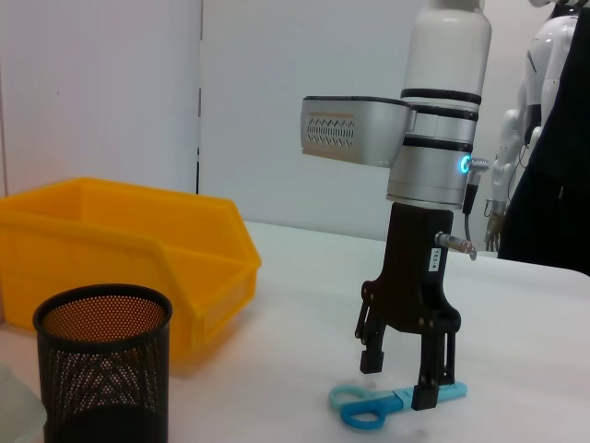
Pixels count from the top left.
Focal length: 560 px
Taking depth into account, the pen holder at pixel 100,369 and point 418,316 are 20.5 centimetres apart.
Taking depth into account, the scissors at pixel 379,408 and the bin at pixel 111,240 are 25.1 centimetres apart.
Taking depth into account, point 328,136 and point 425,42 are 8.3 centimetres apart.
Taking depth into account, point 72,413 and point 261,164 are 60.2 centimetres apart.
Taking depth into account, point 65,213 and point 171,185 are 26.6 centimetres apart.
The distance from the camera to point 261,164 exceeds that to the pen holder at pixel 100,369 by 56.8 centimetres.
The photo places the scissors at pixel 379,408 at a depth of 43.9 centimetres.
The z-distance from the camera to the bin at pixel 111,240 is 45.6 centimetres.
